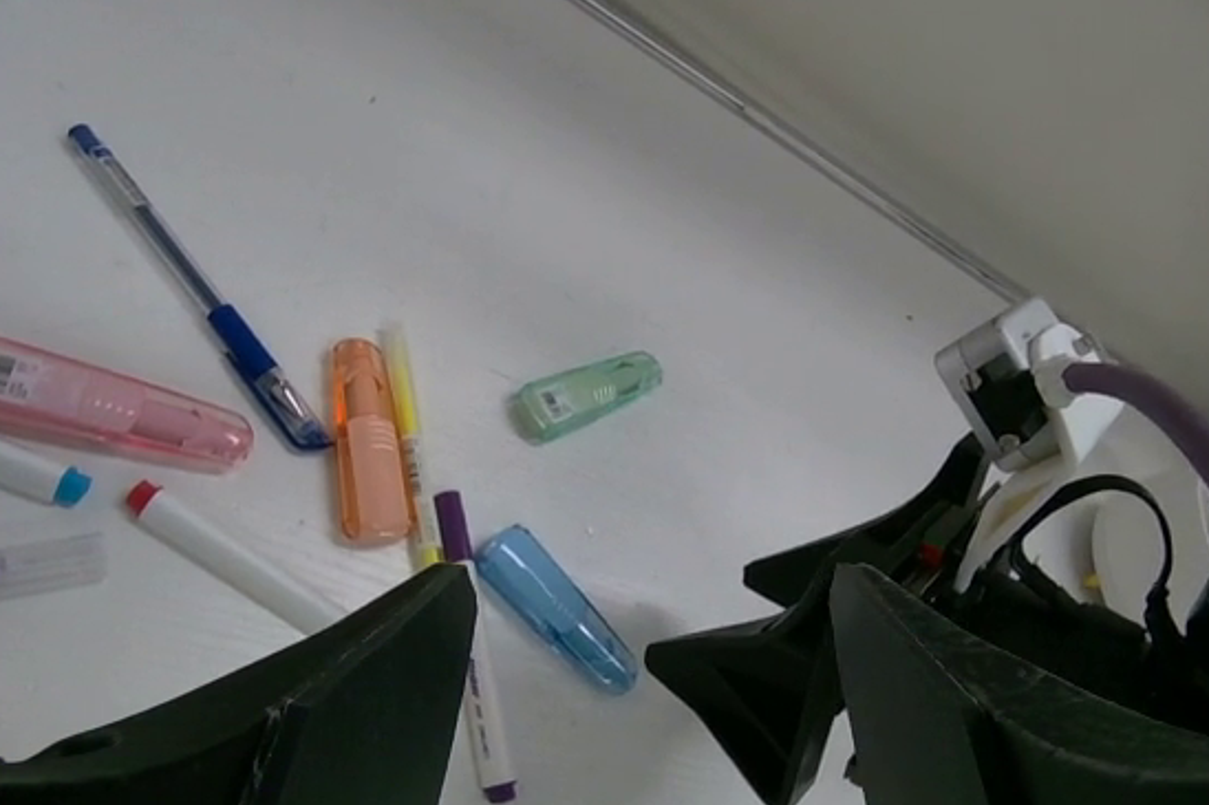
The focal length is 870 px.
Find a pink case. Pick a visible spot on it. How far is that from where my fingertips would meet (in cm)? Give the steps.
Where the fingertips would meet: pixel (649, 580), depth ~ 14.9 cm
Pink case: pixel (43, 395), depth ~ 27.2 cm
Forward = object depth - fingertip depth = 27.2 - 14.9 = 12.3 cm
Right of the fingertips ~ -19.8 cm
Down from the fingertips ~ -4.5 cm
Straight-line distance = sqrt(forward**2 + right**2 + down**2) = sqrt(12.3**2 + (-19.8)**2 + (-4.5)**2) = 23.7 cm
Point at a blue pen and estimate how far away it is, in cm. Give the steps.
Pixel: (252, 362)
Edges: (78, 126), (316, 449)
Size in the image = sqrt((316 - 78)**2 + (449 - 126)**2) = 401 px
Actual size ~ 14.7 cm
Depth = focal length * actual size / size in the image = 870 * 14.7 / 401 = 31.9 cm
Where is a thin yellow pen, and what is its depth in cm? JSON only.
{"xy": [396, 342], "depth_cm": 36.2}
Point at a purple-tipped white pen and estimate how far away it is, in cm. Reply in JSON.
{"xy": [484, 706], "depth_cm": 32.6}
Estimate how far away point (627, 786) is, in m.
0.355
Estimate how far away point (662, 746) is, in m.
0.371
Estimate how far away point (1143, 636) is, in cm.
24.9
